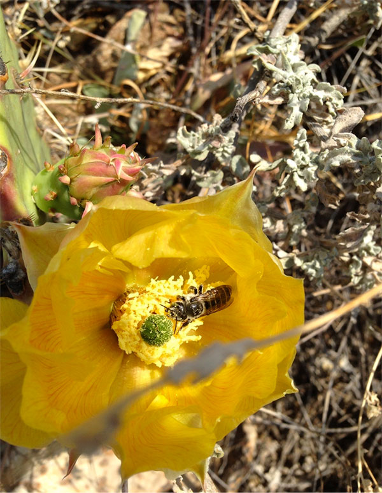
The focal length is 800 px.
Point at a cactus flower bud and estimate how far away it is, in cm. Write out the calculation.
Position in the image: (86, 177)
Opposite edges: (35, 200), (154, 158)
Apparent span = sqrt((154 - 35)**2 + (200 - 158)**2) = 126 px
Real span ~ 2.6 cm
Distance from the camera = focal length * real span / apparent span = 800 * 2.6 / 126 = 16.5 cm
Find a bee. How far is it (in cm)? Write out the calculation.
Position in the image: (198, 304)
Opposite edges: (167, 315), (232, 291)
Apparent span = sqrt((232 - 167)**2 + (315 - 291)**2) = 69 px
Real span ~ 1.4 cm
Distance from the camera = focal length * real span / apparent span = 800 * 1.4 / 69 = 16.2 cm
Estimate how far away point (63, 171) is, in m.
0.17
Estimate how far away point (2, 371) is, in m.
0.15
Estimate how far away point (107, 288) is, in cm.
16.9
